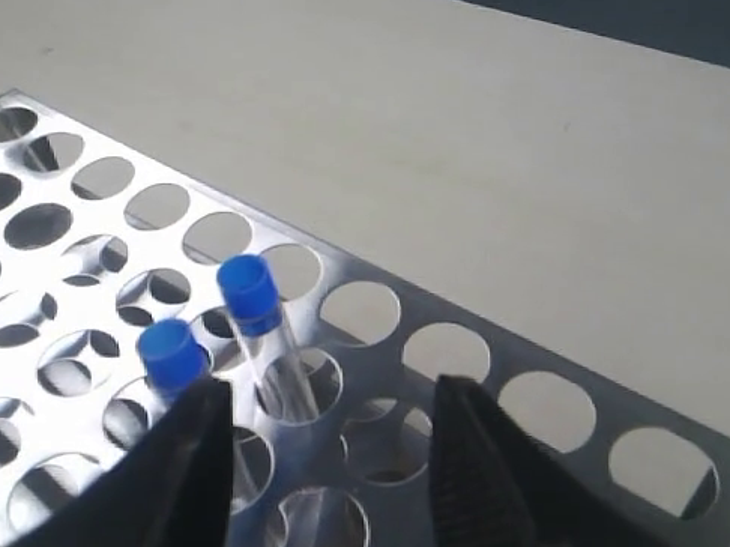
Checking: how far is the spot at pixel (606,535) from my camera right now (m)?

0.077

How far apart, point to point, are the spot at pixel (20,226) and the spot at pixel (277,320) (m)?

0.116

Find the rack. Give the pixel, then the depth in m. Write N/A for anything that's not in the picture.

(723,447), 0.174 meters

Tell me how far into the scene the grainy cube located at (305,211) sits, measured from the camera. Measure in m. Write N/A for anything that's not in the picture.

N/A

